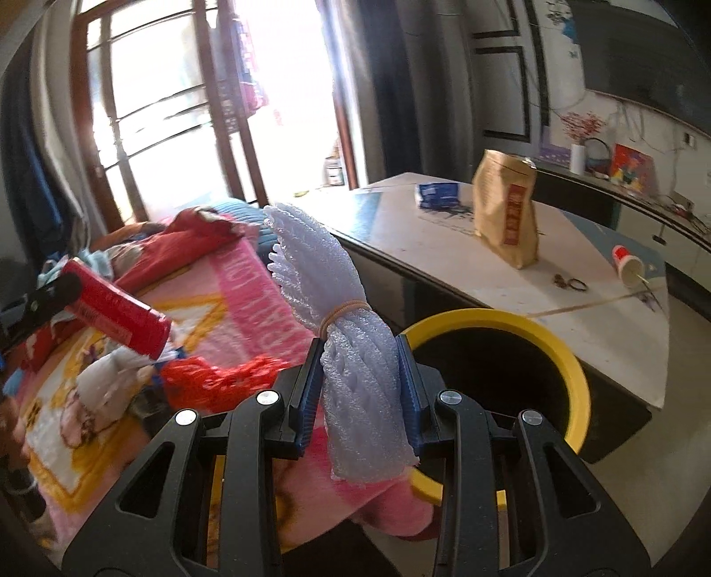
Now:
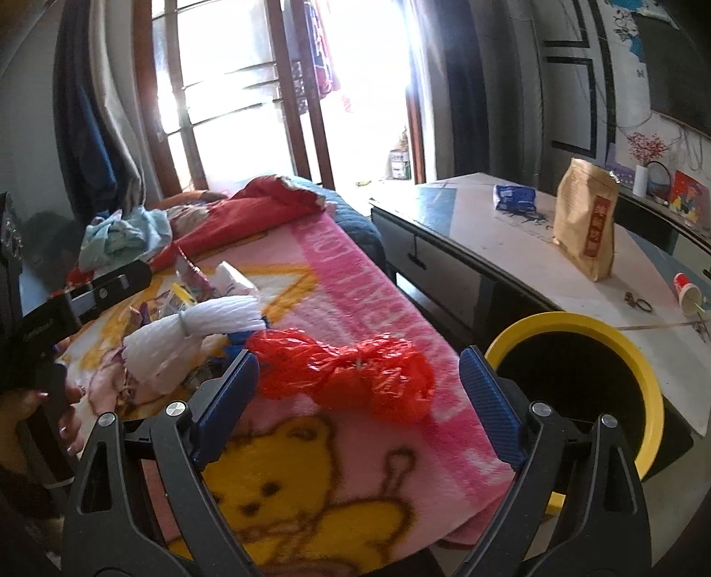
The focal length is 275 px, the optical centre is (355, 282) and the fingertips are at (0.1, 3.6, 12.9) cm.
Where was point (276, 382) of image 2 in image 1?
[184, 401]
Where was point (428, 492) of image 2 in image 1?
[305, 487]
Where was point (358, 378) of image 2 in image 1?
[238, 394]
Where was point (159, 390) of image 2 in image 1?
[110, 417]
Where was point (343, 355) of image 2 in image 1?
[228, 376]
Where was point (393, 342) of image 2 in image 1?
[265, 362]
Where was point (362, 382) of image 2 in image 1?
[240, 397]
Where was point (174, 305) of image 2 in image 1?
[113, 345]
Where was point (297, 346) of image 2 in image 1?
[196, 371]
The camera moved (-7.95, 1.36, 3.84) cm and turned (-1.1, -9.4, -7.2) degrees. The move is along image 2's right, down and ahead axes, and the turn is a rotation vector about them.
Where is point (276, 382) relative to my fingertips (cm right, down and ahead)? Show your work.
Same point in image 1: (184, 401)
Lens distortion: too large to triangulate
Estimated depth: about 19.2 cm
Right of the camera: about -6.0 cm
Down from the camera: about 7.5 cm
Offset = (right, down, depth) - fingertips = (-6.0, 7.5, 19.2) - (0.1, 3.6, 12.9) = (-6.1, 3.9, 6.3) cm
Between the fingers? no
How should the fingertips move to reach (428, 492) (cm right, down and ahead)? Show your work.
Same point in image 1: (305, 487)
Lens distortion: too large to triangulate
Estimated depth: about 13.8 cm
Right of the camera: about 4.8 cm
Down from the camera: about 13.9 cm
Offset = (right, down, depth) - fingertips = (4.8, 13.9, 13.8) - (0.1, 3.6, 12.9) = (4.7, 10.3, 0.9) cm
Between the fingers? no
